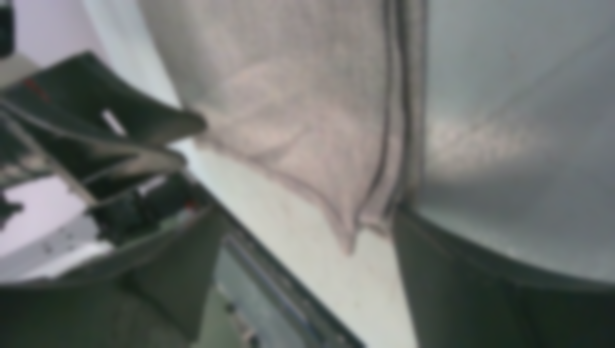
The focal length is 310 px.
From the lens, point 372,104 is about 131 mm away.
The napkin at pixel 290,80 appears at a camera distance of 171 mm.
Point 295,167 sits 208 mm from the camera.
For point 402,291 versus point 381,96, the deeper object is point 402,291.
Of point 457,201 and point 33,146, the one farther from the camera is point 33,146.
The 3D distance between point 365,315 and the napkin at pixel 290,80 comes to 189 mm.
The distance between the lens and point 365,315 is 248 mm.
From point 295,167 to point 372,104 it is 89 mm.
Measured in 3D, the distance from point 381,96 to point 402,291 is 126 mm.
